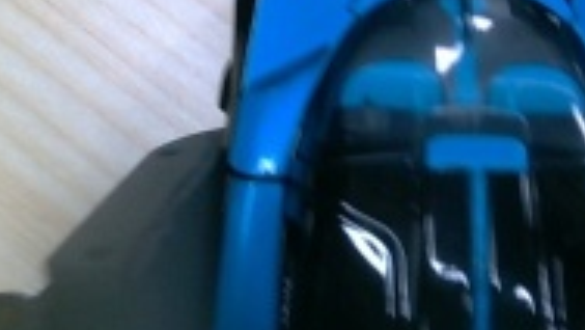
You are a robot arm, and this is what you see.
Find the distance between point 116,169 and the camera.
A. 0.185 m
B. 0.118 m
B
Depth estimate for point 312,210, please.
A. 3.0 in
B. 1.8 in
A
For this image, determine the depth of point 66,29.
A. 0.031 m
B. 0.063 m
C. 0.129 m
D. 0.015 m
C
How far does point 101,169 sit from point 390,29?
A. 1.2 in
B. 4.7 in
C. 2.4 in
C
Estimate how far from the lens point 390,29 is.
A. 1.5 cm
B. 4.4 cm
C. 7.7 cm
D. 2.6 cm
C
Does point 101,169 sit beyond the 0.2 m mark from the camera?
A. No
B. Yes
A
